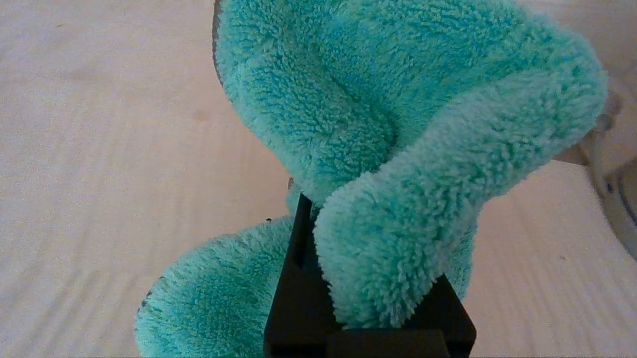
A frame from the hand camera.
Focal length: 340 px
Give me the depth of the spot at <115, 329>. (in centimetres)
16.4 cm
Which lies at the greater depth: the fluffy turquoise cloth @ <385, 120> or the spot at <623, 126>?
the spot at <623, 126>
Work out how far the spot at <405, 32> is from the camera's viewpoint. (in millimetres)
91 mm
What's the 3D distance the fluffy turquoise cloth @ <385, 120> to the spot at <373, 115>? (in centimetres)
0.4 cm
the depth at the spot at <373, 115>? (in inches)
4.1 in
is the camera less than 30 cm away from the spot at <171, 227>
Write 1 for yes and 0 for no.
1
